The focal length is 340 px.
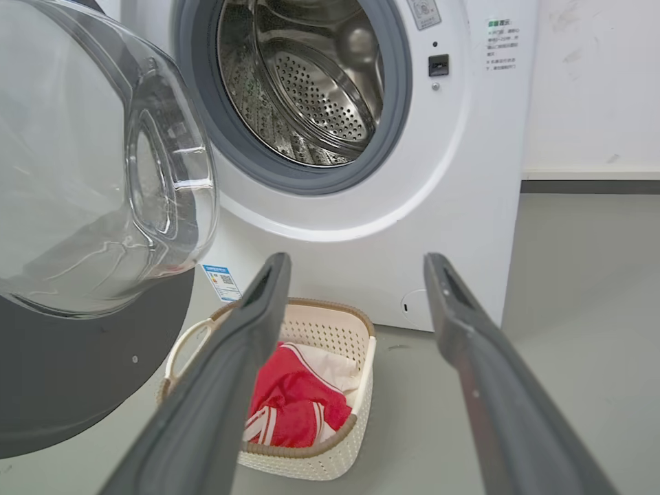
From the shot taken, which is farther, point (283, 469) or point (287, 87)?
point (287, 87)

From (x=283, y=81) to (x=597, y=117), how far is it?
79.2 cm

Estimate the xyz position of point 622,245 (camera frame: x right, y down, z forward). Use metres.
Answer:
(0.676, -0.006, 0.736)

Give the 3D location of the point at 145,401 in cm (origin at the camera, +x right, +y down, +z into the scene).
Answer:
(-35.4, 29.5, 66.7)

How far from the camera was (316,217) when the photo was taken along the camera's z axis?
0.575 metres

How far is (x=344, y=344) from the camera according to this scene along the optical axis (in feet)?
1.965

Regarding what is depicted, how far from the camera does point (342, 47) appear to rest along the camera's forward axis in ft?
2.467

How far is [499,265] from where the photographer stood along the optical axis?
1.591 feet

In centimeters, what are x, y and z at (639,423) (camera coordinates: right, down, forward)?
(45.2, 25.8, 45.6)

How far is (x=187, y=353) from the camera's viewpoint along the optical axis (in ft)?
1.739

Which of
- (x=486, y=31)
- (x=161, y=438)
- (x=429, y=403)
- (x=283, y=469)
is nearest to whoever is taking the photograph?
(x=161, y=438)

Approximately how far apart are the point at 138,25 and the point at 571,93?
926 millimetres

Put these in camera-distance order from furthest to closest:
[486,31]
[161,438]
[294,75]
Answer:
[294,75] > [486,31] > [161,438]

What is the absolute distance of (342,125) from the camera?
33.41 inches

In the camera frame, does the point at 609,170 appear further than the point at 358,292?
Yes

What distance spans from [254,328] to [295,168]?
1.643 ft

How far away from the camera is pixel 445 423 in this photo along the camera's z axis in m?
0.526

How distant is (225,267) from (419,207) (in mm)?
442

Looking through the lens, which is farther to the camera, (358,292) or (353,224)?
(358,292)

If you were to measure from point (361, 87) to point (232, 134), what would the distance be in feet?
1.212

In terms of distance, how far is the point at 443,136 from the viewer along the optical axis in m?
0.419

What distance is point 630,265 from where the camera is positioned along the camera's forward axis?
27.04 inches

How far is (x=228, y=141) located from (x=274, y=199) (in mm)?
116
